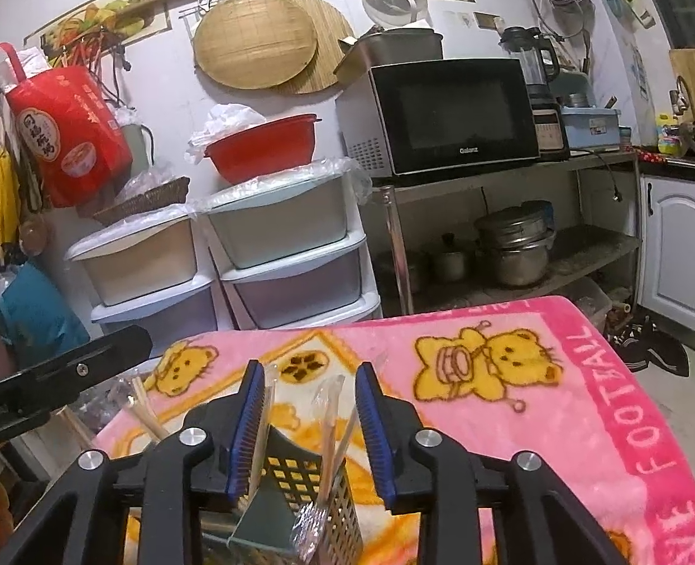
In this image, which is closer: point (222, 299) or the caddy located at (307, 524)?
The caddy located at (307, 524)
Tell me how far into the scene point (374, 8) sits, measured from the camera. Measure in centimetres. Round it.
Approximately 92 cm
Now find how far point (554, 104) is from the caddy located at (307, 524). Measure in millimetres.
Approximately 1144 mm
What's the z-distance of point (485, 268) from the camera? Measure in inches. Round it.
Approximately 40 in
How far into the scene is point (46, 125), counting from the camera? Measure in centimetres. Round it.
Approximately 53 cm
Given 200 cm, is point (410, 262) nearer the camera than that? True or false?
True
